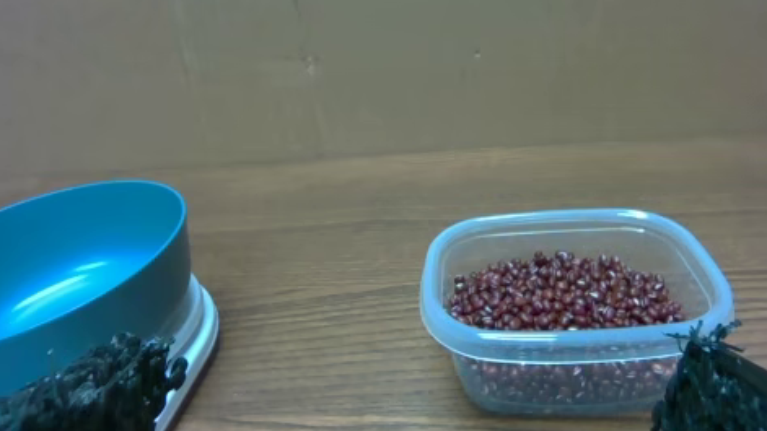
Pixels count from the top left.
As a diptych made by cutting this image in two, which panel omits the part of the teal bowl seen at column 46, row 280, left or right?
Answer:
right
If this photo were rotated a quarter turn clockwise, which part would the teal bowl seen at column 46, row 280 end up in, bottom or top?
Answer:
top
